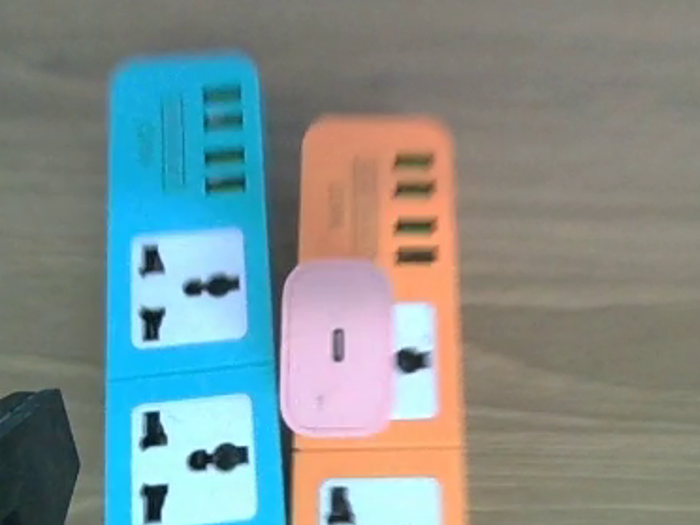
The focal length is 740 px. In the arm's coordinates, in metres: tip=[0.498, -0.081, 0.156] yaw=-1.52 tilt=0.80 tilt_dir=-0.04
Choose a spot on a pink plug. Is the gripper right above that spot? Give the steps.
Pink plug: at (339, 349)
Going straight down, the gripper lands at: (372, 437)
Error right in the picture: about -0.008 m
Error up in the picture: about 0.019 m
Picture right, in the arm's axes = (cos(yaw), sin(yaw)) = (cos(-1.52), sin(-1.52)) = (0.051, -0.999)
Picture up, in the arm's axes = (-sin(yaw), cos(yaw)) = (0.999, 0.051)
Move = error right * picture right + error up * picture up = -0.008 * (0.051, -0.999) + 0.019 * (0.999, 0.051) = (0.019, 0.009) m
New position = tip + move = (0.498, -0.081) + (0.019, 0.009) = (0.517, -0.072) m
Distance to move = sqrt(0.019^2 + 0.009^2) = 0.021 m
Lined up (within 0.02 m)? 0.021 >= 0.02, so no
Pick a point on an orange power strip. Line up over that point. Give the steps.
Orange power strip: at (364, 181)
Going straight down, the gripper lands at: (372, 437)
Error right in the picture: about -0.001 m
Error up in the picture: about 0.077 m
Picture right, in the arm's axes = (cos(yaw), sin(yaw)) = (cos(-1.52), sin(-1.52)) = (0.051, -0.999)
Picture up, in the arm's axes = (-sin(yaw), cos(yaw)) = (0.999, 0.051)
Move = error right * picture right + error up * picture up = -0.001 * (0.051, -0.999) + 0.077 * (0.999, 0.051) = (0.077, 0.005) m
New position = tip + move = (0.498, -0.081) + (0.077, 0.005) = (0.575, -0.076) m
Distance to move = sqrt(0.077^2 + 0.005^2) = 0.077 m
Lined up before moving (within 0.02 m)? 0.077 >= 0.02, so no
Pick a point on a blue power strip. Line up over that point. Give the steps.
Blue power strip: at (166, 134)
Going straight down, the gripper lands at: (372, 437)
Error right in the picture: about -0.064 m
Error up in the picture: about 0.092 m
Picture right, in the arm's axes = (cos(yaw), sin(yaw)) = (cos(-1.52), sin(-1.52)) = (0.051, -0.999)
Picture up, in the arm's axes = (-sin(yaw), cos(yaw)) = (0.999, 0.051)
Move = error right * picture right + error up * picture up = -0.064 * (0.051, -0.999) + 0.092 * (0.999, 0.051) = (0.089, 0.069) m
New position = tip + move = (0.498, -0.081) + (0.089, 0.069) = (0.587, -0.012) m
Distance to move = sqrt(0.089^2 + 0.069^2) = 0.113 m
Lined up before moving (within 0.02 m)? 0.113 >= 0.02, so no
